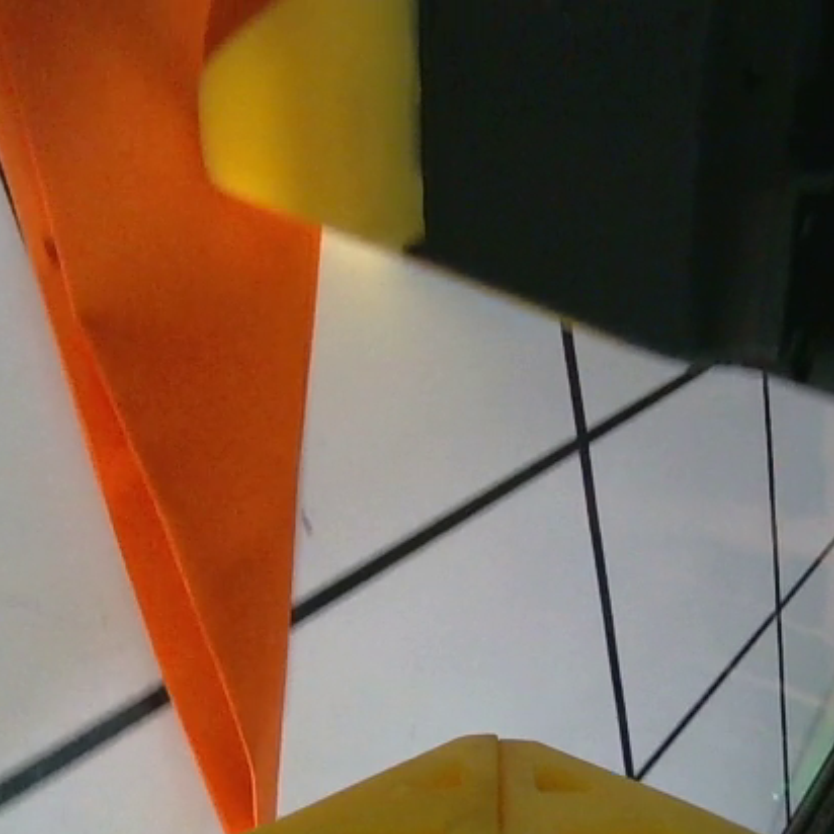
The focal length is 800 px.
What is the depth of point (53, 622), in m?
0.10
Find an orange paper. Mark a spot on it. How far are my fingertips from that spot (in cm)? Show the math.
Where the fingertips would meet: at (490, 780), depth ≈ 9.4 cm
Orange paper: at (179, 290), depth ≈ 10.6 cm
Forward = object depth - fingertip depth = 10.6 - 9.4 = 1.2 cm
Right of the fingertips ≈ -4.1 cm
Down from the fingertips ≈ -6.1 cm
Distance = √(forward² + right² + down²) = √(1.2² + (-4.1)² + (-6.1)²) = 7.4 cm
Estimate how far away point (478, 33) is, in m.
0.08
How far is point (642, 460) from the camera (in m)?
0.20
